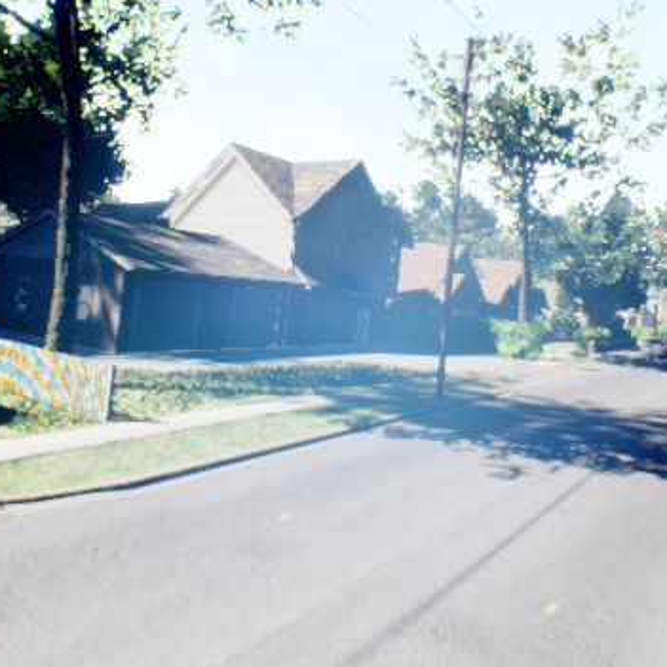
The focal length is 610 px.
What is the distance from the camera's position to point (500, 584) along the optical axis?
780 cm

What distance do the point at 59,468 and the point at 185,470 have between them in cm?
196

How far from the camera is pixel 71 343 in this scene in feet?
58.7

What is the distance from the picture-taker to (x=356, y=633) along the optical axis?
6.52 m

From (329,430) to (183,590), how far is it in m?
7.68

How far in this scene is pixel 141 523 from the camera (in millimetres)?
8820

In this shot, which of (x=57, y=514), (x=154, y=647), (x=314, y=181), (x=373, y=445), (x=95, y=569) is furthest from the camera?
(x=314, y=181)

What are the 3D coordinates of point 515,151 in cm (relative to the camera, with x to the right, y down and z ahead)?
(1076, -1076, 3406)

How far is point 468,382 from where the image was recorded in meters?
24.6

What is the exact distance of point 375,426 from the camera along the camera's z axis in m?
16.0

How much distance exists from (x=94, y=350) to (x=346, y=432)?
1454 centimetres

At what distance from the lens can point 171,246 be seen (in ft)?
95.5

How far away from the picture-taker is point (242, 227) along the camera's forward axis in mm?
35126

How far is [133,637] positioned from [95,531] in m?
2.57

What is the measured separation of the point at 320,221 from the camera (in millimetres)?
34539

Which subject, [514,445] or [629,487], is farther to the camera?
[514,445]

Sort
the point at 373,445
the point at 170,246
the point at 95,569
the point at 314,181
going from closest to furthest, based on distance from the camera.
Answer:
the point at 95,569 → the point at 373,445 → the point at 170,246 → the point at 314,181

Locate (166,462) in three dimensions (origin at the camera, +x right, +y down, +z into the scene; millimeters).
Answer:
(-2892, 2191, 11264)

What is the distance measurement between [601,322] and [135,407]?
5845cm

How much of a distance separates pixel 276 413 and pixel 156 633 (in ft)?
32.1

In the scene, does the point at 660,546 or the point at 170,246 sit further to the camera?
the point at 170,246

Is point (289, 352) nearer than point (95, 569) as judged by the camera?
No

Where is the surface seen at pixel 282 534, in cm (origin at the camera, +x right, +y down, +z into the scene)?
(-67, 270, 881)
